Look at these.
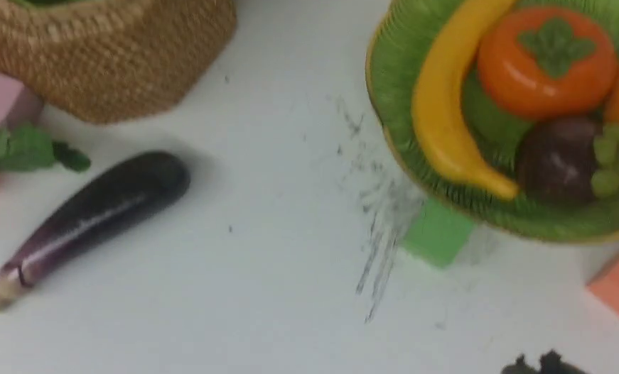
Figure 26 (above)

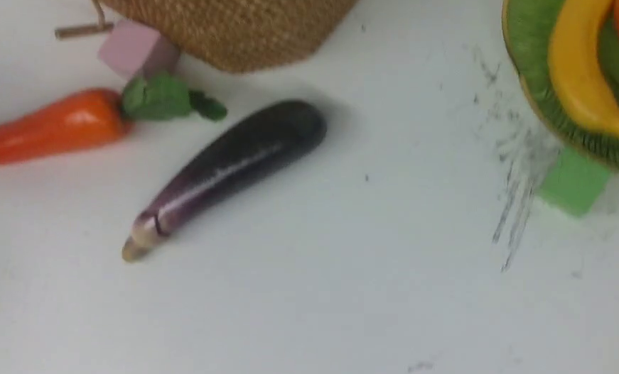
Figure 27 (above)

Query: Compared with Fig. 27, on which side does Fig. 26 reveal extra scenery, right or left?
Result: right
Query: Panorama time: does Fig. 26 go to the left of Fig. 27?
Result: no
